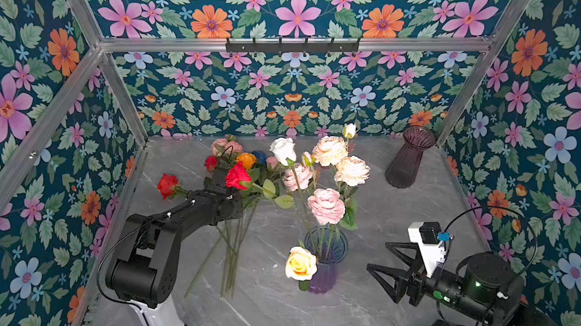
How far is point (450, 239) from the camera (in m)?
0.52
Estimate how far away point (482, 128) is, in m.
1.02
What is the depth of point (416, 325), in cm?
80.3
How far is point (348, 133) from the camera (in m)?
0.65
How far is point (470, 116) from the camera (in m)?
1.09
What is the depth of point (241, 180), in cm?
65.2
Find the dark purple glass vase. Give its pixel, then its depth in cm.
(402, 172), 109.2 cm
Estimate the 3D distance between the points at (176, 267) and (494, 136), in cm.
99.6
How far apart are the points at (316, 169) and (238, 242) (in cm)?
39.6
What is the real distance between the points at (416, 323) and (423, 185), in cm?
46.5
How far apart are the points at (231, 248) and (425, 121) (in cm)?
86.7
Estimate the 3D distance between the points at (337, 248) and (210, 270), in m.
0.39
